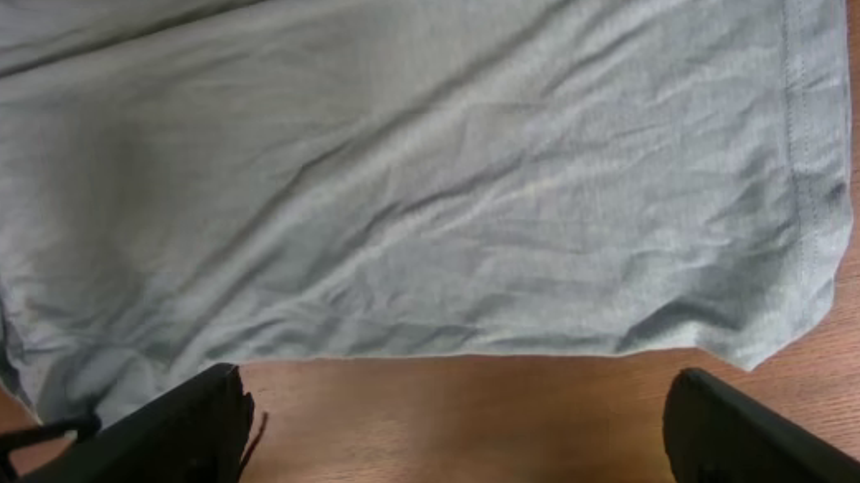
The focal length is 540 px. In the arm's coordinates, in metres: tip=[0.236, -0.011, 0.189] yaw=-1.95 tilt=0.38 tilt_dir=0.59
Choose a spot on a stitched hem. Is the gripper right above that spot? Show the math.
Stitched hem: at (799, 117)
Spot straight below the gripper: (579, 188)
Error right in the image ≈ 0.096 m
Error up in the image ≈ 0.039 m
Image right, in the arm's axes = (cos(yaw), sin(yaw)) = (cos(-1.95), sin(-1.95)) = (-0.370, -0.929)
Image up, in the arm's axes = (-sin(yaw), cos(yaw)) = (0.929, -0.370)
Move = error right × image right + error up × image up = 0.096 × (-0.370, -0.929) + 0.039 × (0.929, -0.370) = (0.001, -0.104) m
Target = tip + move = (0.236, -0.011) + (0.001, -0.104) = (0.237, -0.115) m
Distance to move = √(0.001² + (-0.104)²) = 0.104 m
Lined up (within 0.02 m)? 0.104 ≥ 0.02, so no
